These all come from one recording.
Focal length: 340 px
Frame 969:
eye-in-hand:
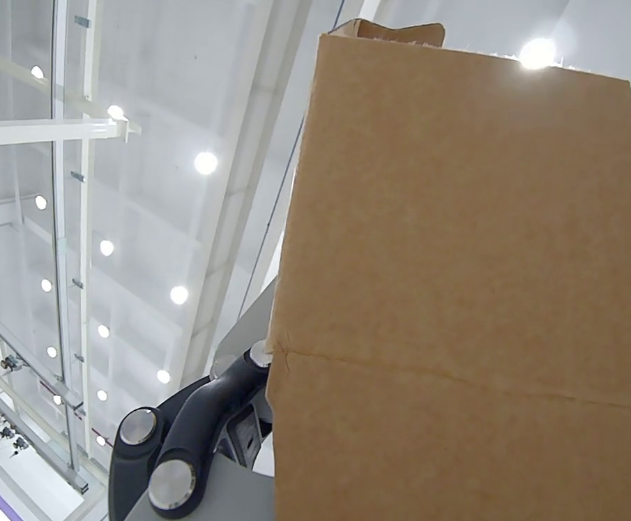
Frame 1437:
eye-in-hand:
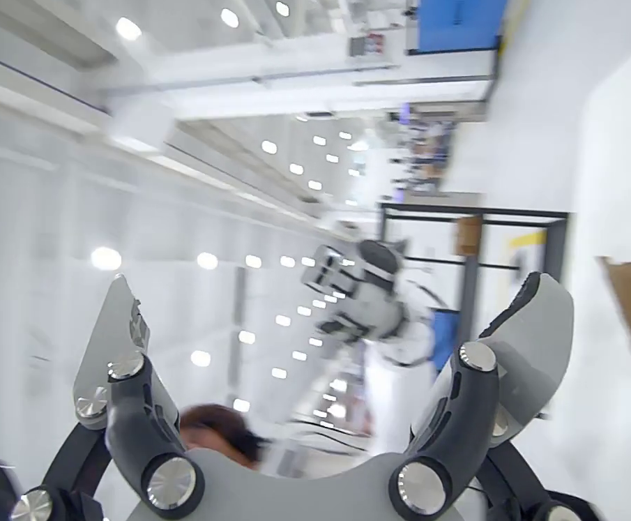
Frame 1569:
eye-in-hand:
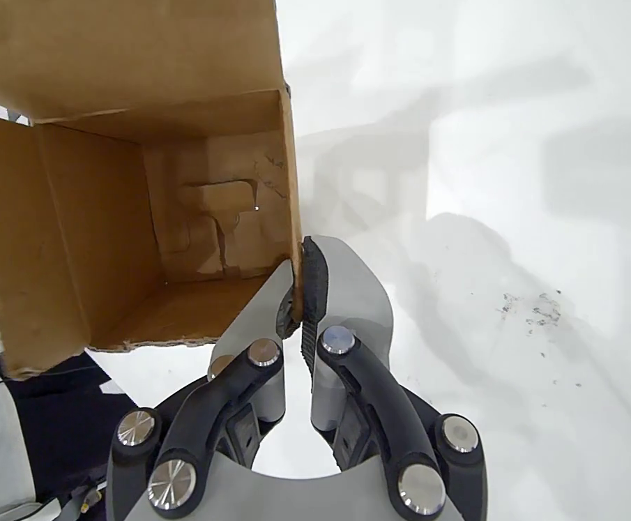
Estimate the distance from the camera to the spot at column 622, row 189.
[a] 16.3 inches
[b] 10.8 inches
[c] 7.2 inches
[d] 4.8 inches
d

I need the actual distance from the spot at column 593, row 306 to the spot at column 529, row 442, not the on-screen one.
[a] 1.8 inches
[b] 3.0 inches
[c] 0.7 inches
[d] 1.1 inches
b

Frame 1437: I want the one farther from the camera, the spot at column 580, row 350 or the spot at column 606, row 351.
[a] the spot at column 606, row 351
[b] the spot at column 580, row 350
b

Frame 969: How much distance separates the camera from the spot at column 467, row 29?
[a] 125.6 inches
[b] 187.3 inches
a

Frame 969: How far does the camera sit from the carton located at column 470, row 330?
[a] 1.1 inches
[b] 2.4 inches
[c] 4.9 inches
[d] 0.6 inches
b

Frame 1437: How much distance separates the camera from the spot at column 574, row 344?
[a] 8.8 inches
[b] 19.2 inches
b

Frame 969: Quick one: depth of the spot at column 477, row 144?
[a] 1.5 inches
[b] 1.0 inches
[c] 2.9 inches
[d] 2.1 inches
c

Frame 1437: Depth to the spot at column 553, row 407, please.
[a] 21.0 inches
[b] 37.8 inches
a

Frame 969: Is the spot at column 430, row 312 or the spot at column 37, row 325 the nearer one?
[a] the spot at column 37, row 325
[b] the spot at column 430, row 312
b

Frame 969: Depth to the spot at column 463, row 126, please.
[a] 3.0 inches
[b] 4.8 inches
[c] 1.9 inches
a

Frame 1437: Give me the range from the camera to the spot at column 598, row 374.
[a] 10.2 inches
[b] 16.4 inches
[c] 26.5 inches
b

